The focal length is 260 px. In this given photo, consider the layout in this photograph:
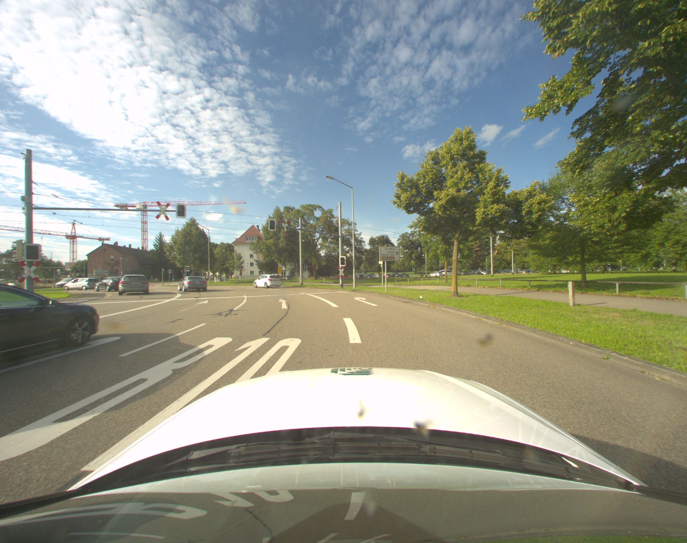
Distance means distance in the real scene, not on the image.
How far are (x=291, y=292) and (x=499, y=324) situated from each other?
1728 cm

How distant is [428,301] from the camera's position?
493 inches

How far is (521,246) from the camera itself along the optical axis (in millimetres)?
12092

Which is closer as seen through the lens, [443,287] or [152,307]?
[152,307]

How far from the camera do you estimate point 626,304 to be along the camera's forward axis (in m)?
9.75

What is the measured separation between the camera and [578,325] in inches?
254

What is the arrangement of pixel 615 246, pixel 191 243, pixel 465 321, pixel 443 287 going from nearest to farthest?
pixel 465 321, pixel 615 246, pixel 443 287, pixel 191 243

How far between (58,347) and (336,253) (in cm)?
4944

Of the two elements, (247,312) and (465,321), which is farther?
(247,312)

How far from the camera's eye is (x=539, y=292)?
48.5 ft

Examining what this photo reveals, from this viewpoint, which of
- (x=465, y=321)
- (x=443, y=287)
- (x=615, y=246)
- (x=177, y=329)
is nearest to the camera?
(x=177, y=329)

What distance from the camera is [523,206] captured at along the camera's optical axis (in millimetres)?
11990

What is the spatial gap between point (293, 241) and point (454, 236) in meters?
26.9

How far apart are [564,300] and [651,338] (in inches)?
296

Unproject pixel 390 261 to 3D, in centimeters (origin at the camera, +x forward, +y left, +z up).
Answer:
(1946, -318, 68)

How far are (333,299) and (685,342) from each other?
40.6 feet

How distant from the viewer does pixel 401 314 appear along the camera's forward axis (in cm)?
914

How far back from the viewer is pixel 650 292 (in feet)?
40.5

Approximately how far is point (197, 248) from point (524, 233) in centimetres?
4691

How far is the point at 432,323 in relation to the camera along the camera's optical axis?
758cm

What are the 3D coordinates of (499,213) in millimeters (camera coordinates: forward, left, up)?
(11261, -6631, 2449)

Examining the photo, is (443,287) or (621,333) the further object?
(443,287)

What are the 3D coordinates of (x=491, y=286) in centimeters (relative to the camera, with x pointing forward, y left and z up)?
(1955, -1091, -126)
